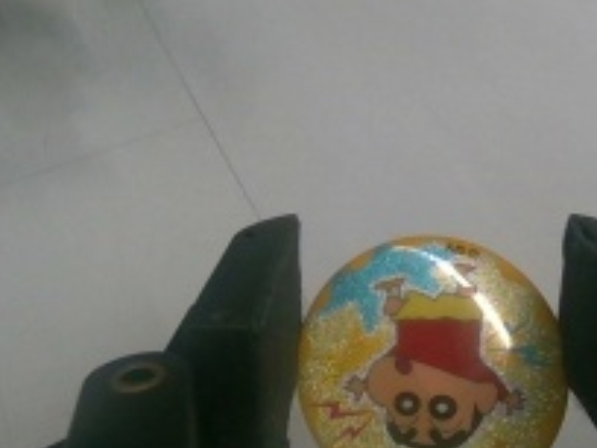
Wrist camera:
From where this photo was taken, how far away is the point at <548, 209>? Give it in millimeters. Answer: 222 millimeters
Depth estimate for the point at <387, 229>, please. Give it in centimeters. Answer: 22.0 centimeters
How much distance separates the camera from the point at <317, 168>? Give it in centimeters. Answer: 24.0 centimeters
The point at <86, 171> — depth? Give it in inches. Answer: 9.7 inches
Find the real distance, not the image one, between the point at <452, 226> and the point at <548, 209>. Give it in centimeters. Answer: 3.7 centimeters
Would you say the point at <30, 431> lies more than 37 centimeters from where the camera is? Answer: nope
